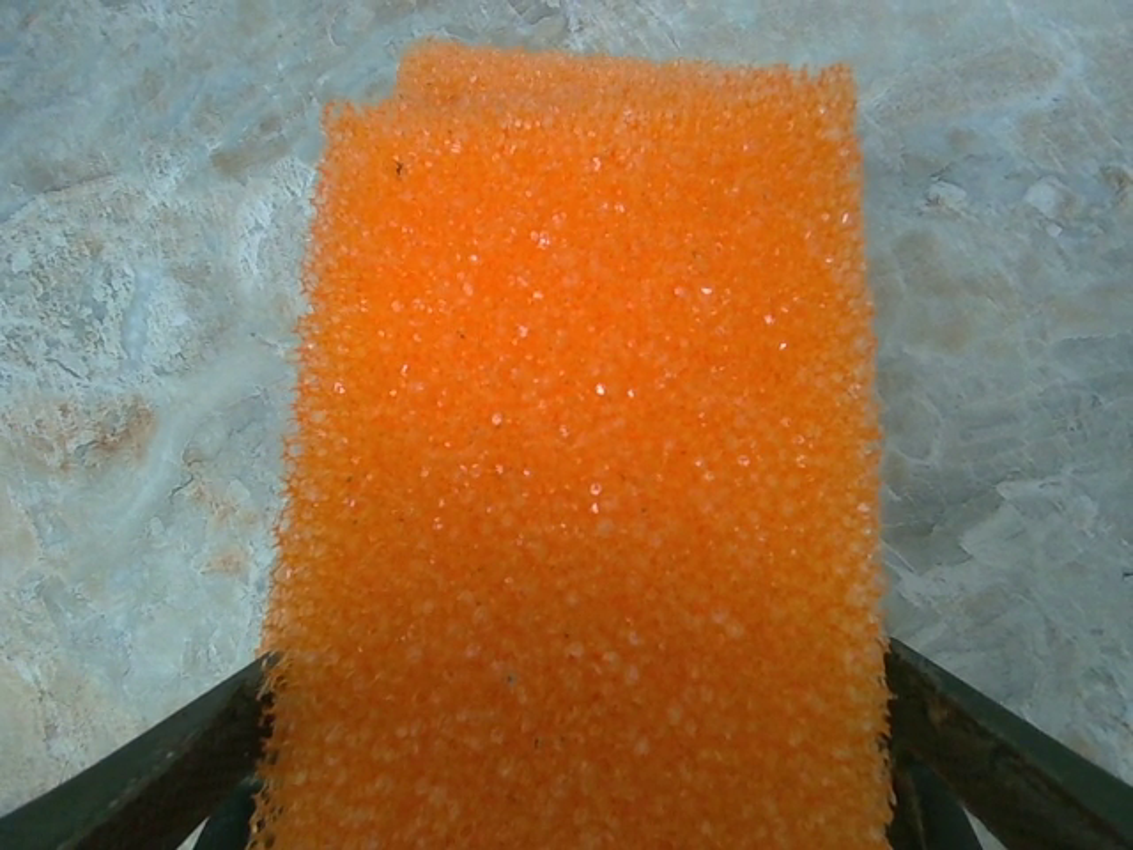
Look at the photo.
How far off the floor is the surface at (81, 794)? 6.2cm.
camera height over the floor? 11.9cm.
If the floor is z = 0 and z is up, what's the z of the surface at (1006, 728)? 4.3cm.
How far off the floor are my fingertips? 2.0cm.
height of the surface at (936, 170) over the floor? 0.0cm.
